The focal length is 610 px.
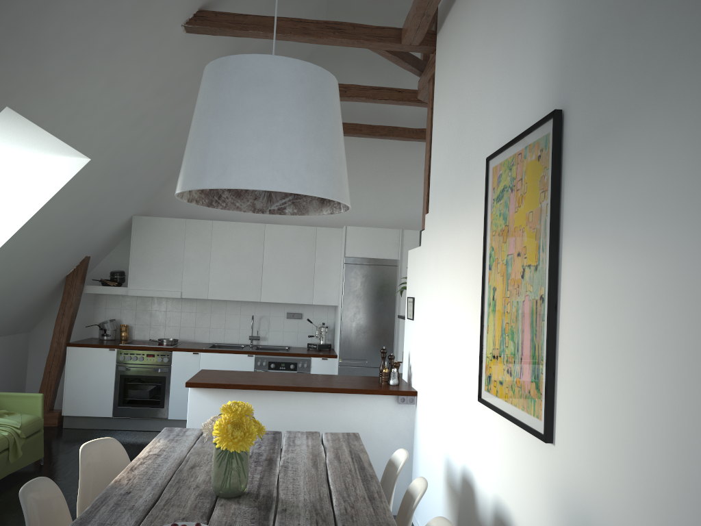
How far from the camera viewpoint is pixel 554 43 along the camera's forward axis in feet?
7.56

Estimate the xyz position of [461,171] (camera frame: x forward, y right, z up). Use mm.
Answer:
(3563, 653, 536)

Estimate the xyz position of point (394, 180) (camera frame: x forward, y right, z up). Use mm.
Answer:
(7660, 557, 1041)

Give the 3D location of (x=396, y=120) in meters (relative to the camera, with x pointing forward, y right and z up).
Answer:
(7.69, 0.59, 1.81)

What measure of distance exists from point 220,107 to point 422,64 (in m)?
3.32

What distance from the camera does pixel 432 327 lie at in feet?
13.4

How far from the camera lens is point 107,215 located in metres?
6.26

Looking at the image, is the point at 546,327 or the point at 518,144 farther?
the point at 518,144

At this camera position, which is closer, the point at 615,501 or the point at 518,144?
the point at 615,501

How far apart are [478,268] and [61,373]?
541 centimetres

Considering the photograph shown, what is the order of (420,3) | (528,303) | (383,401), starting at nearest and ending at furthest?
(528,303) < (420,3) < (383,401)

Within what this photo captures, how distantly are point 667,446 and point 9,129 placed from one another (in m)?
4.23

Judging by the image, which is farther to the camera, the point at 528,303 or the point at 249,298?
the point at 249,298

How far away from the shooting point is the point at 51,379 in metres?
6.61

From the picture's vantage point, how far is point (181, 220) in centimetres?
696

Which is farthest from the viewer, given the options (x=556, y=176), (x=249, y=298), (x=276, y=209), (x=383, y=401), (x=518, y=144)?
(x=249, y=298)

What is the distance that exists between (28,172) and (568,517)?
4.68 metres

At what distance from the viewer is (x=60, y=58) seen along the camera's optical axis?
3.57 metres

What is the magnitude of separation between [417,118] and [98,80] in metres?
4.47

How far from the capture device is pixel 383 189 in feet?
25.1

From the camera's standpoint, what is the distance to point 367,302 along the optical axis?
22.2 feet

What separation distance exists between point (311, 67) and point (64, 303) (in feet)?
17.9

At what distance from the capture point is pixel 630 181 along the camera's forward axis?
1.71 metres
